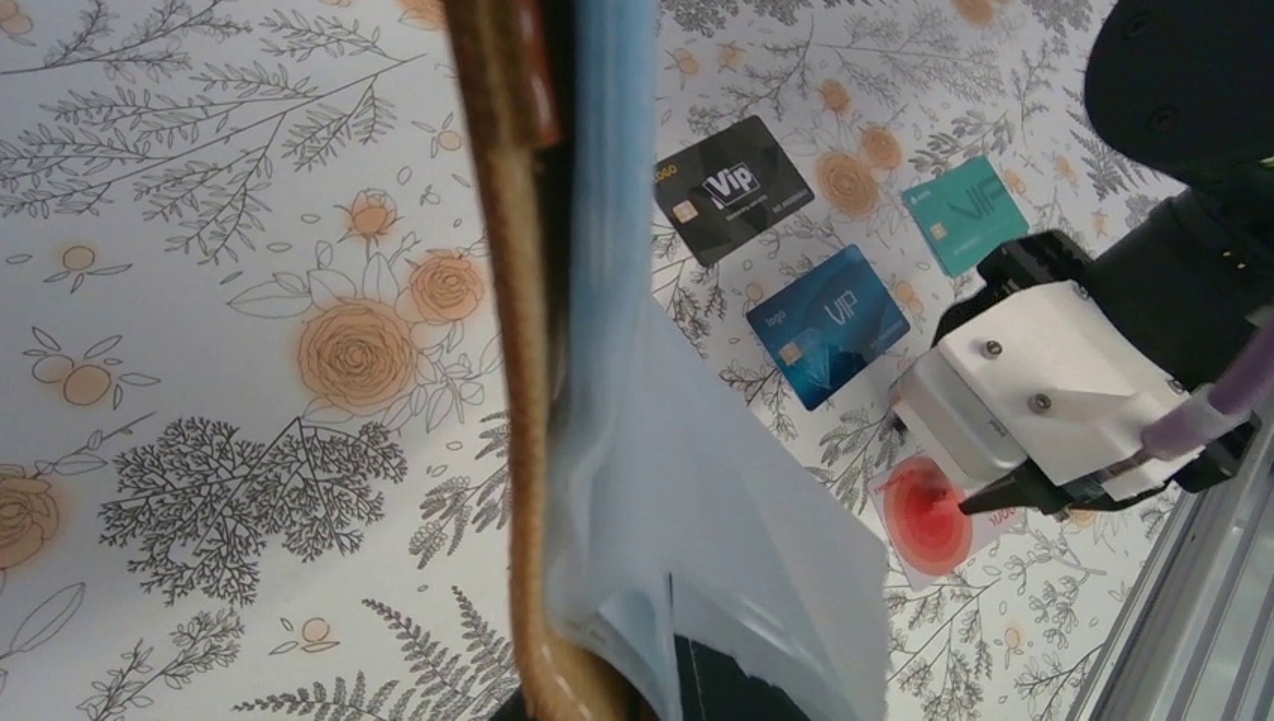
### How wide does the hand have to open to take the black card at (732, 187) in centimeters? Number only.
5.3

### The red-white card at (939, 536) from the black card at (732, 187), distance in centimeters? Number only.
19.3

